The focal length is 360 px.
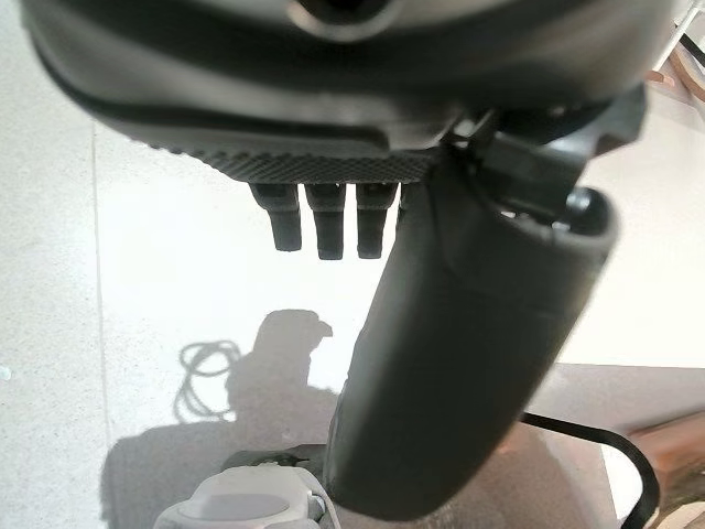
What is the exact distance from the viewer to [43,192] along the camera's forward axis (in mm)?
514

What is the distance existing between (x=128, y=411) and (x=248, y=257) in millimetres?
255

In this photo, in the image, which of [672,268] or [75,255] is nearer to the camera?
[75,255]

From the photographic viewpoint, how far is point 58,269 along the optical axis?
486mm

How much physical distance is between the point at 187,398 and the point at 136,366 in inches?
3.15

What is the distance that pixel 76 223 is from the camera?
20.15 inches

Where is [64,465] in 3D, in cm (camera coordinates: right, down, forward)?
(-35.2, 24.2, 42.0)

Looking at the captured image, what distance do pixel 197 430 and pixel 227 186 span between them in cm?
37.0

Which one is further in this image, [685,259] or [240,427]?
[685,259]

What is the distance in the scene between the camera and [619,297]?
86.2 centimetres

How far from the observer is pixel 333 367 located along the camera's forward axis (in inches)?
21.81

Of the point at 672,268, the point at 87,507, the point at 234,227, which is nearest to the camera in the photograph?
the point at 87,507

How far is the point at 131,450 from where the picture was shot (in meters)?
0.44

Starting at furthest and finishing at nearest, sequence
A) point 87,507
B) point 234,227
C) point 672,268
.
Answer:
point 672,268
point 234,227
point 87,507

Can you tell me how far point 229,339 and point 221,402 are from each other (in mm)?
84

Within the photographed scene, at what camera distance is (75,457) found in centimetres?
42.6

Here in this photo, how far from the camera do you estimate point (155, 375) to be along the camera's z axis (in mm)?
477

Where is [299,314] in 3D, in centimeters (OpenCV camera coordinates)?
(-9.9, 8.5, 56.2)

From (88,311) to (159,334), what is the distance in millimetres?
95

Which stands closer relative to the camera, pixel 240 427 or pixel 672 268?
pixel 240 427

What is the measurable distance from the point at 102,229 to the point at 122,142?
15.5cm

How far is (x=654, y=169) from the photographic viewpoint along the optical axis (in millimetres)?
1087

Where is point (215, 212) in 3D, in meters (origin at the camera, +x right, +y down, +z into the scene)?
(-0.237, -0.079, 0.576)
